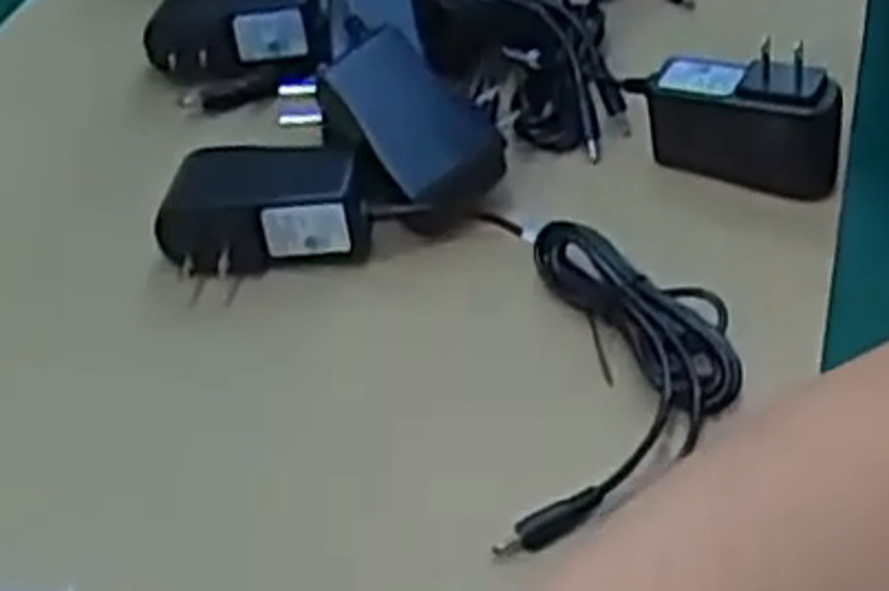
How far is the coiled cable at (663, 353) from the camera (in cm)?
44.9
